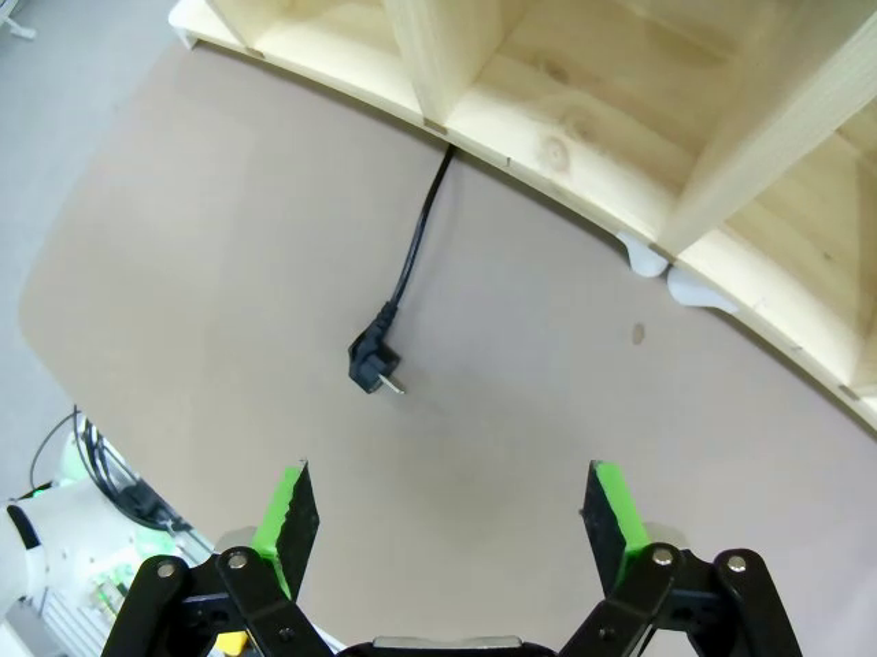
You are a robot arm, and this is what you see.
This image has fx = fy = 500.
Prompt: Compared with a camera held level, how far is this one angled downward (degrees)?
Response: 80

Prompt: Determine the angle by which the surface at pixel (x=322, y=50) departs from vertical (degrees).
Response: 89

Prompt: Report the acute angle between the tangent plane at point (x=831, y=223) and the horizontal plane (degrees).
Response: 2

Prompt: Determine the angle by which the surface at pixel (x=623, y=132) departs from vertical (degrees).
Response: 89

